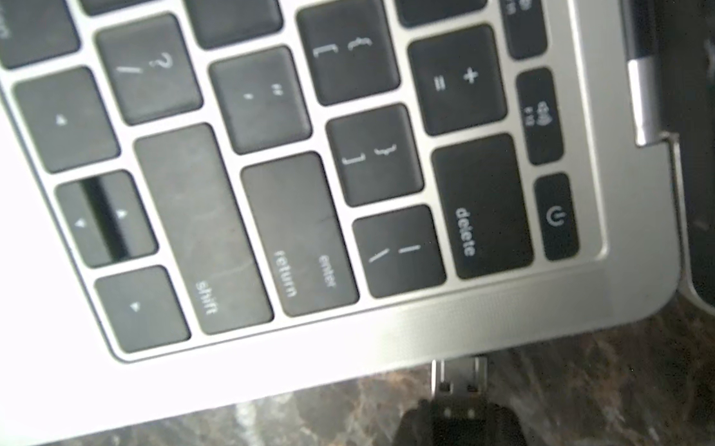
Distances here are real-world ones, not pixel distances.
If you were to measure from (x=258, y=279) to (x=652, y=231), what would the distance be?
8.2 centimetres

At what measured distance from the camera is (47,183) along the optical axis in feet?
0.33

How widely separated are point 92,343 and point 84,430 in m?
0.02

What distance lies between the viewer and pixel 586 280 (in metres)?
0.08

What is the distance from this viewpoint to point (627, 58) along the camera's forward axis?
0.07 m

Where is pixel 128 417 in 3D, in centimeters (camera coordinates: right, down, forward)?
(-4.9, 4.0, 11.6)

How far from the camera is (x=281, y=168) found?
0.291ft

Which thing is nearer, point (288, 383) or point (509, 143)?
point (509, 143)

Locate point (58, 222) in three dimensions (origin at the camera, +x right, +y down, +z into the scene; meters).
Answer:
(-0.058, -0.001, 0.102)

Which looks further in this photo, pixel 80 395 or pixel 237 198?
pixel 80 395

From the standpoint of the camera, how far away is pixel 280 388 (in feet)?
0.35

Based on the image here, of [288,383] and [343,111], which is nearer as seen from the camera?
[343,111]

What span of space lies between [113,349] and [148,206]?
0.03m

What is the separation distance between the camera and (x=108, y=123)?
0.09 meters

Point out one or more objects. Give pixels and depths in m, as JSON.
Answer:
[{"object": "small black receiver", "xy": [459, 399], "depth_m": 0.098}]

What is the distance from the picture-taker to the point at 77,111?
3.67 inches

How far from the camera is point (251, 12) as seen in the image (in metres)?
0.08
